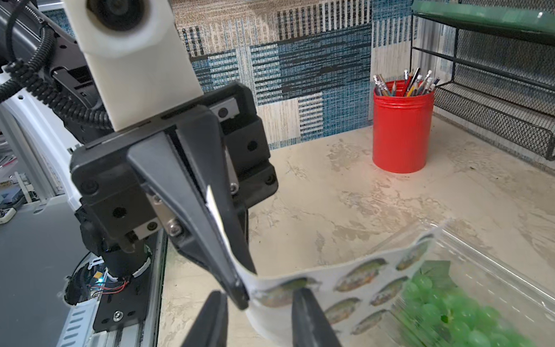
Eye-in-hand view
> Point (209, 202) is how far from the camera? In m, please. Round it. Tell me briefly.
Measured from the camera, point (209, 202) is 0.12 m away.
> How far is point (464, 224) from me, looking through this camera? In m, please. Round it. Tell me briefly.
Point (464, 224) sits 0.49 m from the camera.
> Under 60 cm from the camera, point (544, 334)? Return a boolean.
true
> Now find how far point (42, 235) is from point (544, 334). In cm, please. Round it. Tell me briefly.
Taking depth into account, point (544, 334) and point (42, 235) are 82 cm apart.
